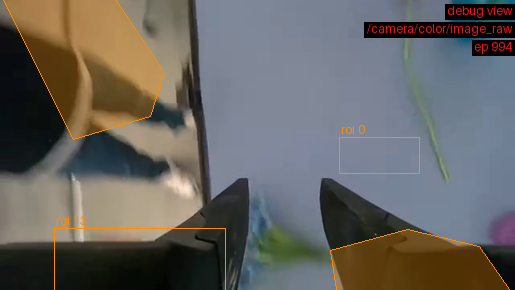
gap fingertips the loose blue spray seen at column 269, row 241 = 32.8cm
